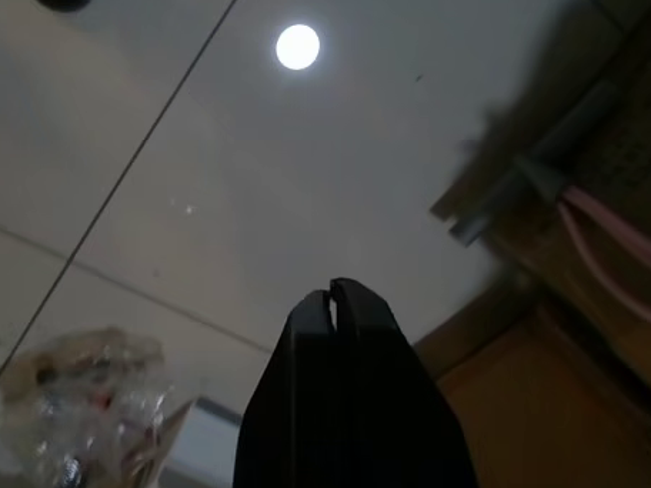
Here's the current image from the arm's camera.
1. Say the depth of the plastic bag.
0.757 meters.
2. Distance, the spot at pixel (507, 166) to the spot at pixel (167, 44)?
0.443 meters.
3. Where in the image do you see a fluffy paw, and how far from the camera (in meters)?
Not found.
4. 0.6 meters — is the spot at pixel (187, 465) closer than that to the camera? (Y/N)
N.
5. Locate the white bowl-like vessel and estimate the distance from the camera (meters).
No white bowl-like vessel visible.
